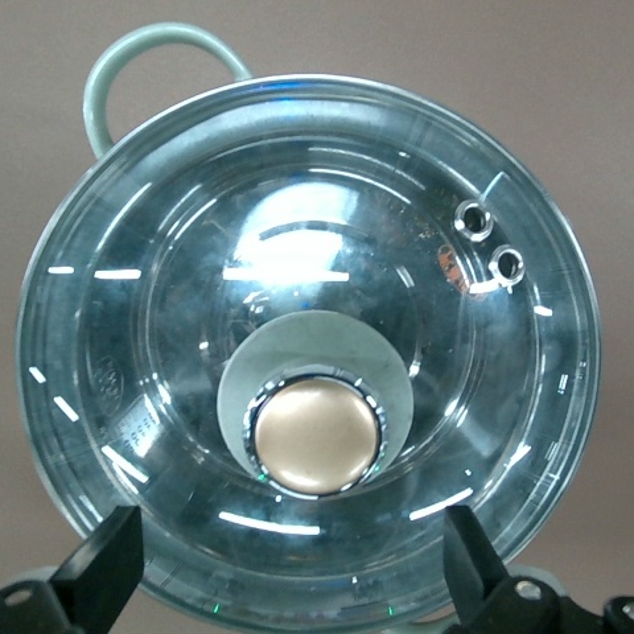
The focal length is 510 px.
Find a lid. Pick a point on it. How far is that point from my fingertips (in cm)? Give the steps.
Where the fingertips would meet: at (294, 516), depth ≈ 16.4 cm
Lid: at (309, 329), depth ≈ 18.0 cm
Ahead = object depth - fingertip depth = 18.0 - 16.4 = 1.6 cm
Right of the fingertips ≈ 0.4 cm
Down from the fingertips ≈ -6.0 cm
Straight-line distance = √(ahead² + right² + down²) = √(1.6² + 0.4² + (-6.0)²) = 6.2 cm
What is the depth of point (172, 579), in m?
0.233
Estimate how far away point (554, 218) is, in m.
0.210
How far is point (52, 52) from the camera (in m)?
0.309
